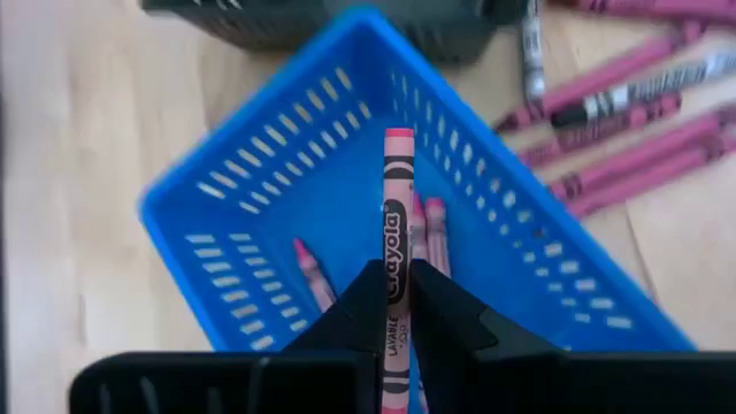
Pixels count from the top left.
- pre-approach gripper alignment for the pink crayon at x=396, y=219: 0.1 inches to the left, 0.7 inches up
